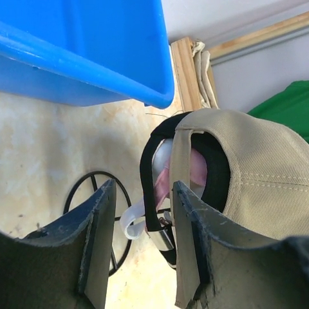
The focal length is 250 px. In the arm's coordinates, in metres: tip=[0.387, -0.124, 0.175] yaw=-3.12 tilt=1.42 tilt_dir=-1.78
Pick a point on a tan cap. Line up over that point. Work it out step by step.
Tan cap: at (269, 180)
Spot straight below the gripper: (3, 215)
Gap right in the image: about 0.084 m
Gap up in the image: about 0.017 m
Image right, in the arm's axes = (cos(yaw), sin(yaw)) = (cos(-3.12), sin(-3.12)) = (-1.000, -0.022)
Image up, in the arm's axes = (-sin(yaw), cos(yaw)) = (0.022, -1.000)
Move = gap right * image right + gap up * image up = 0.084 * (-1.000, -0.022) + 0.017 * (0.022, -1.000) = (-0.084, -0.019) m
Goal = tip + move = (0.387, -0.124) + (-0.084, -0.019) = (0.303, -0.143) m
Length of the move = sqrt((-0.084)^2 + (-0.019)^2) = 0.086 m
Lined up already (within 0.02 m)? 0.086 >= 0.02, so no
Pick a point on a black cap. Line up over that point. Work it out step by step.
Black cap: at (150, 158)
Spot straight below the gripper: (3, 215)
Gap right in the image: about 0.059 m
Gap up in the image: about 0.049 m
Image right, in the arm's axes = (cos(yaw), sin(yaw)) = (cos(-3.12), sin(-3.12)) = (-1.000, -0.022)
Image up, in the arm's axes = (-sin(yaw), cos(yaw)) = (0.022, -1.000)
Move = gap right * image right + gap up * image up = 0.059 * (-1.000, -0.022) + 0.049 * (0.022, -1.000) = (-0.058, -0.050) m
Goal = tip + move = (0.387, -0.124) + (-0.058, -0.050) = (0.329, -0.174) m
Length of the move = sqrt((-0.058)^2 + (-0.050)^2) = 0.077 m
Lined up already (within 0.02 m)? 0.077 >= 0.02, so no
